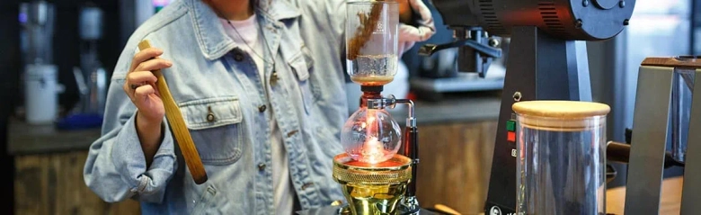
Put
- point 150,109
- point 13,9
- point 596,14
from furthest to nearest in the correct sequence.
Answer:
point 13,9
point 150,109
point 596,14

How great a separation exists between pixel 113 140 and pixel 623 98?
113 inches

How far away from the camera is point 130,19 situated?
305 centimetres

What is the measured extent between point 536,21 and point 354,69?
0.32 meters

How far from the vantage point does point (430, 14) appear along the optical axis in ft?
5.47

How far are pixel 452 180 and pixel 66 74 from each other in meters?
1.80

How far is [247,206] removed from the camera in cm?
158

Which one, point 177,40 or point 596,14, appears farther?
point 177,40

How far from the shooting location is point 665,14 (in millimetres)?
3873

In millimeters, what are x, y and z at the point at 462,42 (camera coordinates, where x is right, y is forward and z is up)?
(233, 1471, 135)

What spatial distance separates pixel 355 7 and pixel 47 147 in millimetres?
1698

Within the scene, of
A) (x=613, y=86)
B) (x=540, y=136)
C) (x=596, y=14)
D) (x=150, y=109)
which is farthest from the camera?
(x=613, y=86)

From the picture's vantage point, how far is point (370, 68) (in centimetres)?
122

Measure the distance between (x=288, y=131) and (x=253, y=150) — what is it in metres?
0.09

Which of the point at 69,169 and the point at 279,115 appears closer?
the point at 279,115

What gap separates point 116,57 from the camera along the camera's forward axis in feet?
10.5

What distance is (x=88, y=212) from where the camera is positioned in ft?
8.44

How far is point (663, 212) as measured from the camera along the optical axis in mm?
1482

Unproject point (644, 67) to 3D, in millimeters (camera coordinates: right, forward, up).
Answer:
(470, 1129, 65)

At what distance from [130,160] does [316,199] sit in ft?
1.43

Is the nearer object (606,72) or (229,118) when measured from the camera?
(229,118)

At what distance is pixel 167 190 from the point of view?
1591 mm

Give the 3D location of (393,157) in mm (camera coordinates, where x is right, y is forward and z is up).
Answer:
(71, 1177, -84)
